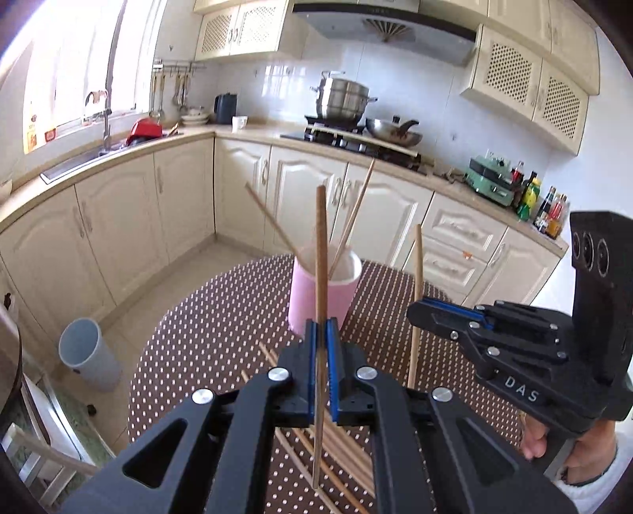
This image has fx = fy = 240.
**As seen in the photo, which lies farther from the camera: point 348,119 or point 470,333?**
Point 348,119.

**How far off is point 249,354 from whoever took this picture?**
About 28.7 centimeters.

**Given point 249,405 and point 373,120, return the one closer to the camera.**
Point 249,405.

**how far between point 481,124 and point 348,119**
About 88.1 centimeters.

**What's the camera's distance to point 481,124?**
About 109.2 centimeters.

**Find the depth of point 330,95.**
About 105.2 centimeters.

**Please estimate how far point 249,405 lies from point 249,354.**
About 24.5 centimeters.

**distance from point 470,333 to point 330,95?**
About 132.0 centimeters.

